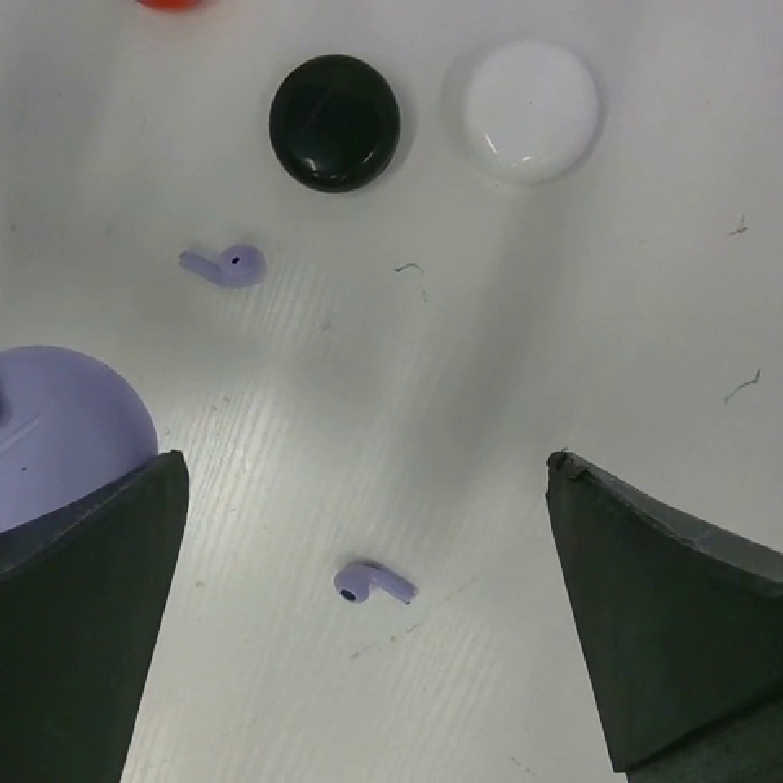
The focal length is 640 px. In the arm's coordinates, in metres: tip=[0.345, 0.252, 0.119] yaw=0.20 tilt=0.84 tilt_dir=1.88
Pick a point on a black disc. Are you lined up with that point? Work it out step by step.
Black disc: pixel (335, 110)
Spot straight below the gripper: (400, 421)
Error right in the image: about -0.022 m
Error up in the image: about 0.115 m
Image right, in the arm's axes = (cos(yaw), sin(yaw)) = (cos(0.20), sin(0.20)) = (0.980, 0.199)
Image up, in the arm's axes = (-sin(yaw), cos(yaw)) = (-0.199, 0.980)
Move = error right * image right + error up * image up = -0.022 * (0.980, 0.199) + 0.115 * (-0.199, 0.980) = (-0.044, 0.108) m
New position = tip + move = (0.345, 0.252) + (-0.044, 0.108) = (0.301, 0.360) m
Distance to move = sqrt((-0.044)^2 + 0.108^2) = 0.117 m
Lined up (within 0.02 m)? 0.117 >= 0.02, so no
